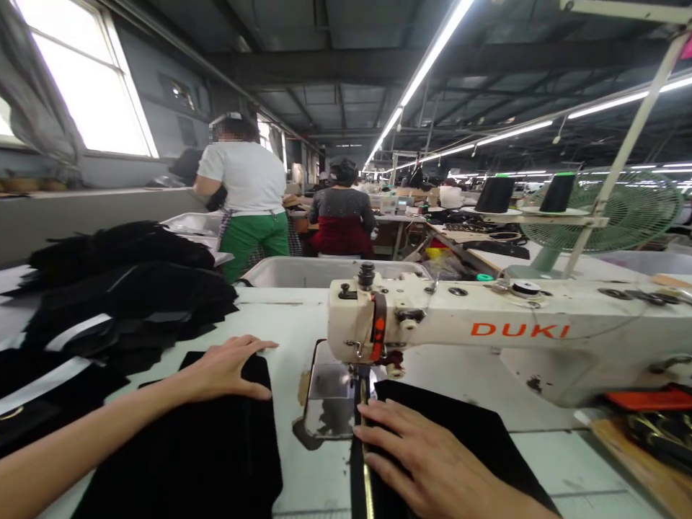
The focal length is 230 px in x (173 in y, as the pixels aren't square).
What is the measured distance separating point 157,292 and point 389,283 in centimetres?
47.7

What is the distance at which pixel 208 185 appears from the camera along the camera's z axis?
3.335 feet

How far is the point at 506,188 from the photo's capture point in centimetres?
47.8

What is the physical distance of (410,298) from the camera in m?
0.24

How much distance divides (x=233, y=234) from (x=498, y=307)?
48.40 inches

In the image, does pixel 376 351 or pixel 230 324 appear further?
pixel 230 324

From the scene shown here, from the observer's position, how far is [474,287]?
273 mm

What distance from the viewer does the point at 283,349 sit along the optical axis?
0.41 metres

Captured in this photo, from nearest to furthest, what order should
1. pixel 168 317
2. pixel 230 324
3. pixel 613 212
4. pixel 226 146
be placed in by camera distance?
1. pixel 168 317
2. pixel 230 324
3. pixel 613 212
4. pixel 226 146

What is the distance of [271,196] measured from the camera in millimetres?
1152

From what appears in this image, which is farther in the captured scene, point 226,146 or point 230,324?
point 226,146

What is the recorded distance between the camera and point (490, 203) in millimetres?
495

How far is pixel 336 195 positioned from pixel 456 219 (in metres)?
1.06

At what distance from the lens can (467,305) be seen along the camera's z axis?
23.8 cm

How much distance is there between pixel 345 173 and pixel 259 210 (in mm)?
637

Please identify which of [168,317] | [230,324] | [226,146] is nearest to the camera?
[168,317]

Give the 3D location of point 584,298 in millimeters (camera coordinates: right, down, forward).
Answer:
(282, 62, 255)

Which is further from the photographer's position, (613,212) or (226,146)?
(226,146)

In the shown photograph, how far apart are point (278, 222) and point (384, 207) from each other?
1020 millimetres

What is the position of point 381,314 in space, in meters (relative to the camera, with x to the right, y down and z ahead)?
(0.031, 0.062, 0.194)

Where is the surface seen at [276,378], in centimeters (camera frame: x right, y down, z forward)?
(-10.3, 23.8, 35.0)

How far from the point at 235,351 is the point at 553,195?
0.74 m

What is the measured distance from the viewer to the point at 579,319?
0.769 feet
